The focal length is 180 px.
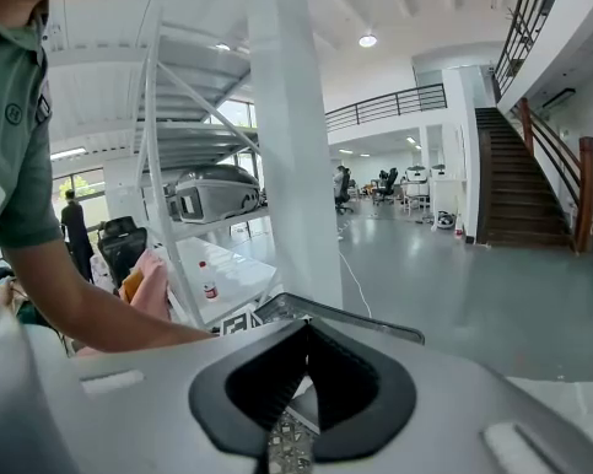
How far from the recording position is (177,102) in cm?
104.9

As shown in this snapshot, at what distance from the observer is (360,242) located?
2.43m

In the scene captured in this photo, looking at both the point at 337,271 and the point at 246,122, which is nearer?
the point at 337,271

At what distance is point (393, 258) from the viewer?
71.13 inches

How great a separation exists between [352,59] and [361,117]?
214.6 centimetres

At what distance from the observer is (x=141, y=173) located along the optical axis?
1097mm

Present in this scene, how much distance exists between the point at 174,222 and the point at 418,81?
7503mm

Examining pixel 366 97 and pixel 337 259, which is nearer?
pixel 337 259

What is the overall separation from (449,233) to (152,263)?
127.32 inches

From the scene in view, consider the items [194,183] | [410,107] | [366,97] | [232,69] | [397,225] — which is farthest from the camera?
[366,97]

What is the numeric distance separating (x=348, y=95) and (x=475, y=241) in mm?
6377

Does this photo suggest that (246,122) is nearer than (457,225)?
No

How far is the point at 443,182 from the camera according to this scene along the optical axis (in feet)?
6.75

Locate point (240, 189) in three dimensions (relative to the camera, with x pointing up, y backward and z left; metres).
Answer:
(0.230, -0.884, 0.278)

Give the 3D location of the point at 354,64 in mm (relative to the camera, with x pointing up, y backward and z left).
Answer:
(5945, -4801, -1881)

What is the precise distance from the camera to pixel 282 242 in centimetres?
88.4

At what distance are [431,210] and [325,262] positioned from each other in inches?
149.14

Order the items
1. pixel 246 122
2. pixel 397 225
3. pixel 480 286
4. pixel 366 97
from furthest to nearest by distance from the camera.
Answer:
pixel 246 122 → pixel 366 97 → pixel 397 225 → pixel 480 286

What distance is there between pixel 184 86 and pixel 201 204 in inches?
19.42

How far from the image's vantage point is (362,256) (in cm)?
202.7

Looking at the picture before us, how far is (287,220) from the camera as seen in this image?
817mm

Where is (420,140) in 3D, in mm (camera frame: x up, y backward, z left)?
(2867, -4458, -3643)

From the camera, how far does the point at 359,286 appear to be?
1.47 meters
